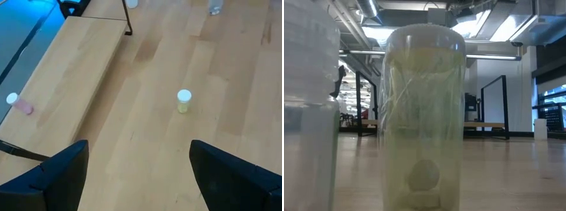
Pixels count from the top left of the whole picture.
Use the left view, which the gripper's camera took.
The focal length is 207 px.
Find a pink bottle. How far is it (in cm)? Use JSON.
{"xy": [19, 104], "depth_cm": 45.7}
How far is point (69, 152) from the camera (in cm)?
8.9
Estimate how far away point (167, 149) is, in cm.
42.9
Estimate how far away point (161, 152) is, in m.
0.430
